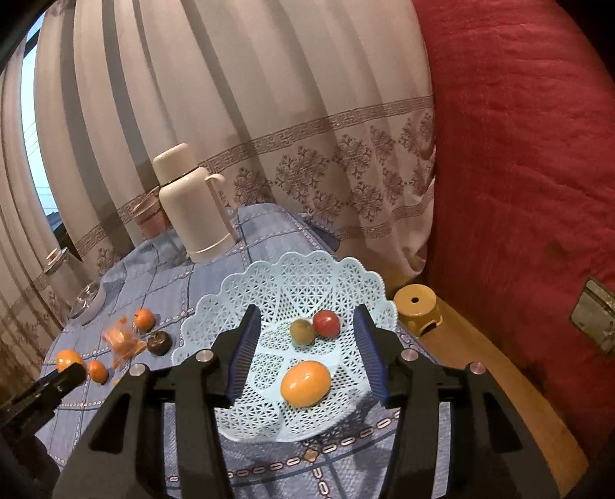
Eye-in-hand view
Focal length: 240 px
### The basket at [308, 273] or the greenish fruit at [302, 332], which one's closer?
greenish fruit

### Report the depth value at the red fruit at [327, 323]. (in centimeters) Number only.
22.8

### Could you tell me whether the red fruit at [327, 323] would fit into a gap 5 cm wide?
yes

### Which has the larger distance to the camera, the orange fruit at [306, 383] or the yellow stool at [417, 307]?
yellow stool

